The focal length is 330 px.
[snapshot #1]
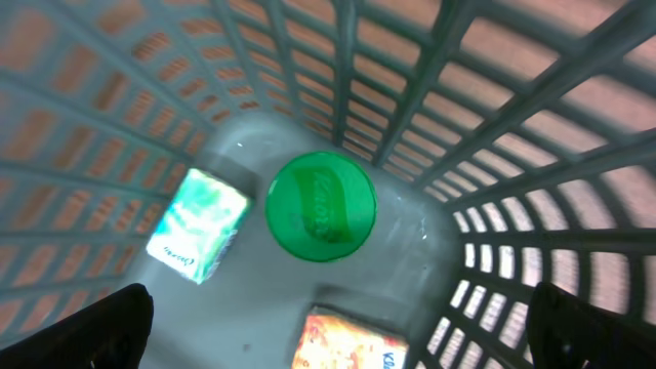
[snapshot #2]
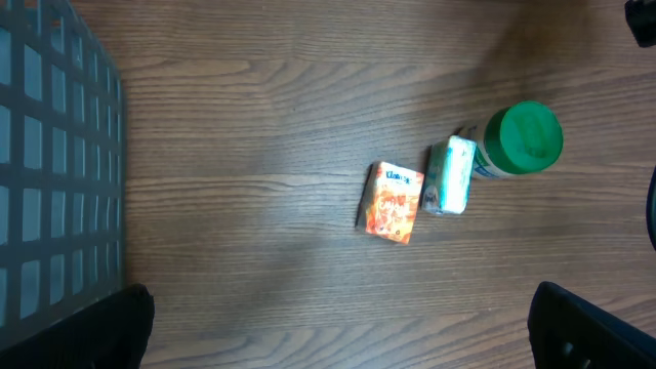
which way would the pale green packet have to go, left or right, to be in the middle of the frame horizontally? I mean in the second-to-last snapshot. right
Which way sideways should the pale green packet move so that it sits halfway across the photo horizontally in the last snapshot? left
